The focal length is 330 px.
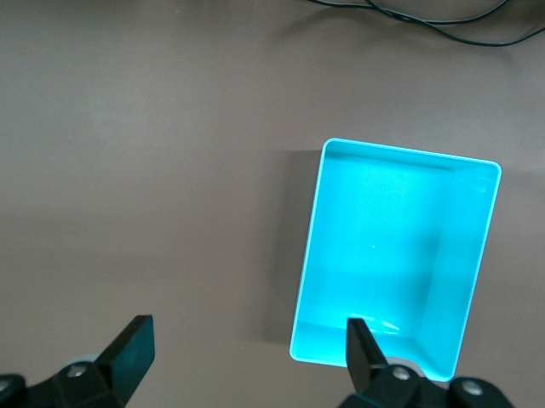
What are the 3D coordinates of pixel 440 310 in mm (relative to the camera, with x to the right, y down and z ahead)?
(263, 167, 519)

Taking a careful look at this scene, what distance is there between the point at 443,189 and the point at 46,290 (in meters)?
0.707

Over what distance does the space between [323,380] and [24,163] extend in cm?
64.2

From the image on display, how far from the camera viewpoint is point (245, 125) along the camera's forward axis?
54.0 centimetres

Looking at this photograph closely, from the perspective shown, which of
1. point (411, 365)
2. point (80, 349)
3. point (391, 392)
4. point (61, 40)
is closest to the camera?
point (391, 392)

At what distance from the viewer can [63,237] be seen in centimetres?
56.8

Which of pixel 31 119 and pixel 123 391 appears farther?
pixel 31 119

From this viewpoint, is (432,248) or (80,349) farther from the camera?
(80,349)

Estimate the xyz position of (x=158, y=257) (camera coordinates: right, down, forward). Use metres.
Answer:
(-0.200, 0.090, 0.568)

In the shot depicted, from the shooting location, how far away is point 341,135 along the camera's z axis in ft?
1.766

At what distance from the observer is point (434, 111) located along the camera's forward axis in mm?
530

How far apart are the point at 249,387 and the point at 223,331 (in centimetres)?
11.5

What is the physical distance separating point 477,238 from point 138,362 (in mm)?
477

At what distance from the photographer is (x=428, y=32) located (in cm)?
51.7

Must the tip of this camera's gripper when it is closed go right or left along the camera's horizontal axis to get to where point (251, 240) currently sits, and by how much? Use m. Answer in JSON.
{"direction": "left", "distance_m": 0.028}

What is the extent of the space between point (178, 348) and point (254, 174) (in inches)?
13.40

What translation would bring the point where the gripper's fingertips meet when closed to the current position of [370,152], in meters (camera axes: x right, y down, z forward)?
(0.151, -0.138, 0.321)

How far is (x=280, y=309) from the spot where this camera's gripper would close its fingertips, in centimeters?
42.9

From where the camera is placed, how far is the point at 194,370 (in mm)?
591

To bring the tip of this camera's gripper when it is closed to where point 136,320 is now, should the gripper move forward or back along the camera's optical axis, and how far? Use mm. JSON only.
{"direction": "back", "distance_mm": 21}

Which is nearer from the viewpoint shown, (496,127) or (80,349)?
(496,127)

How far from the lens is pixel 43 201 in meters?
0.561

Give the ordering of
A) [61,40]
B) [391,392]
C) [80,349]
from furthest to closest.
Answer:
[80,349], [61,40], [391,392]

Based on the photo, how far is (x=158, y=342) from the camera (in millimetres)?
586

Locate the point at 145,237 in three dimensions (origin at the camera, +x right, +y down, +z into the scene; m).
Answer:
(-0.222, 0.055, 0.565)

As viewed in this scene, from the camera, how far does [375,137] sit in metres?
0.537

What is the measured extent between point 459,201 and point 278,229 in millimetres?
291
